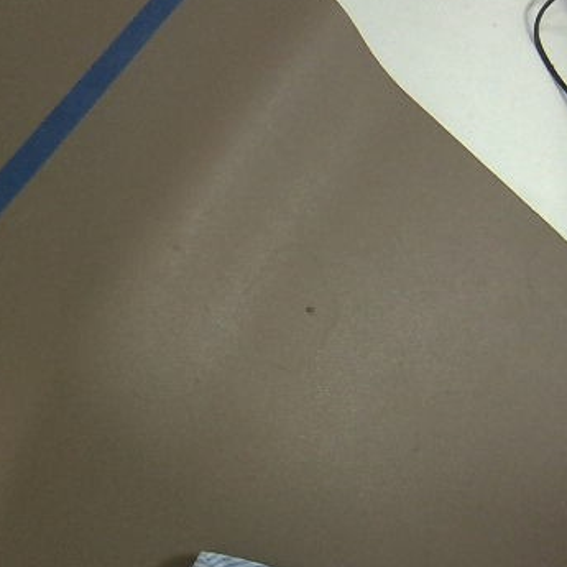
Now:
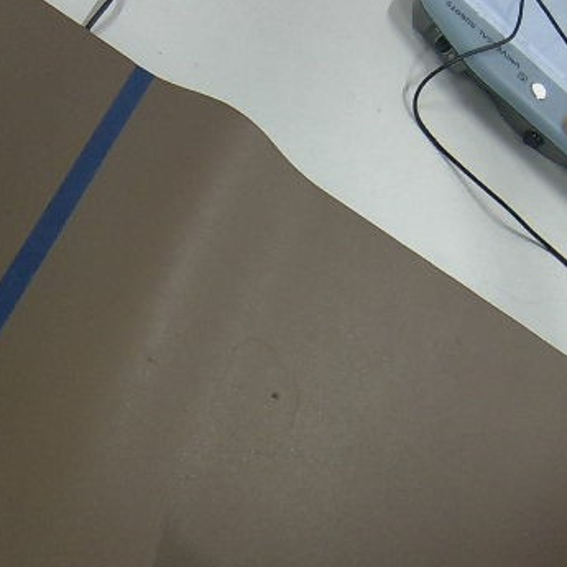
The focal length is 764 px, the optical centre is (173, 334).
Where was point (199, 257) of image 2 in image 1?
[252, 146]
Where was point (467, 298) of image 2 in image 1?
[550, 239]
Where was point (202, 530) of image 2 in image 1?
[204, 436]
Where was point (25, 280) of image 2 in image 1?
[55, 141]
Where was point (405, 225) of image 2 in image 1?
[499, 157]
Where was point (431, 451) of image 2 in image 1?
[474, 397]
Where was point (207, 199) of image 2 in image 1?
[273, 84]
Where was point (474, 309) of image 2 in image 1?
[555, 253]
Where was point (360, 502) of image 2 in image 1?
[384, 437]
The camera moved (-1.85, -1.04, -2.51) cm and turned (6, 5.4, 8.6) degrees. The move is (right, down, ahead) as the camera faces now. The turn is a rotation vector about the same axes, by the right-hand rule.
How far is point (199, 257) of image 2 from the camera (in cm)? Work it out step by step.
In image 1: (252, 146)
Lens distortion: small
With the camera's turn undone = (252, 146) rotated by (-6, -5.4, -8.6) degrees = (157, 225)
Parallax in x = 157 − 199 = -42 px
Pixels from centre = 157 − 173 = -16 px
Depth = (focal length × move right − pixels from centre × move ahead) / parallax = (764 × (-1.85) − (-16) × (-2.51)) / (-42) = (-1413.4 − 40.16) / (-42) = -1453.56 / (-42) = 34.6 cm
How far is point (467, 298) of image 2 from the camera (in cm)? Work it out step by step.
In image 1: (550, 239)
Lens distortion: small
With the camera's turn undone = (550, 239) rotated by (-6, -5.4, -8.6) degrees = (450, 274)
Parallax in y = 274 − 298 = -24 px
Pixels from centre = 274 − 334 = -60 px
Depth = (focal length × move down − pixels from centre × move ahead) / parallax = (764 × (-1.04) − (-60) × (-2.51)) / (-24) = (-794.56 − 150.6) / (-24) = -945.16 / (-24) = 39.4 cm
